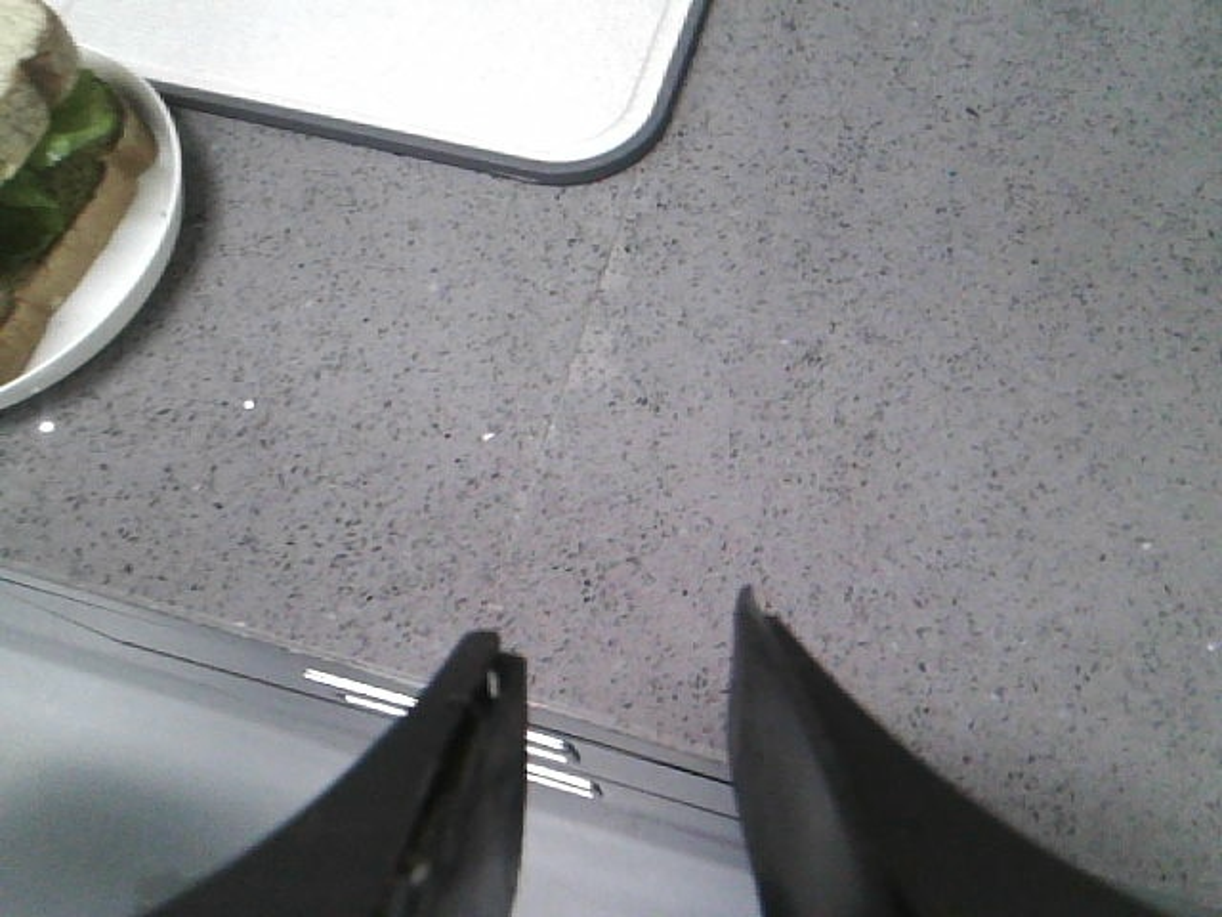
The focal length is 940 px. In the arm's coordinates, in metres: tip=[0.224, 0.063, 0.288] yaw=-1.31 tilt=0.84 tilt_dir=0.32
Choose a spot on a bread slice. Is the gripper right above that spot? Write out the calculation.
Bread slice: pixel (44, 287)
Going straight down, the gripper lands at: (666, 832)
Gap right in the picture: about -0.219 m
Gap up in the picture: about 0.187 m
Picture right, in the arm's axes = (cos(yaw), sin(yaw)) = (cos(-1.31), sin(-1.31)) = (0.258, -0.966)
Picture up, in the arm's axes = (-sin(yaw), cos(yaw)) = (0.966, 0.258)
Move = gap right * picture right + gap up * picture up = -0.219 * (0.258, -0.966) + 0.187 * (0.966, 0.258) = (0.124, 0.260) m
Goal = tip + move = (0.224, 0.063) + (0.124, 0.260) = (0.348, 0.323) m
Distance to move = sqrt(0.124^2 + 0.260^2) = 0.288 m
Lined up (within 0.02 m)? 0.288 >= 0.02, so no
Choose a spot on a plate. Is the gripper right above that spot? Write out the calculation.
Plate: pixel (107, 297)
Going straight down, the gripper lands at: (666, 832)
Gap right in the picture: about -0.201 m
Gap up in the picture: about 0.188 m
Picture right, in the arm's axes = (cos(yaw), sin(yaw)) = (cos(-1.31), sin(-1.31)) = (0.258, -0.966)
Picture up, in the arm's axes = (-sin(yaw), cos(yaw)) = (0.966, 0.258)
Move = gap right * picture right + gap up * picture up = -0.201 * (0.258, -0.966) + 0.188 * (0.966, 0.258) = (0.130, 0.243) m
Goal = tip + move = (0.224, 0.063) + (0.130, 0.243) = (0.354, 0.306) m
Distance to move = sqrt(0.130^2 + 0.243^2) = 0.276 m
Lined up (within 0.02 m)? 0.276 >= 0.02, so no
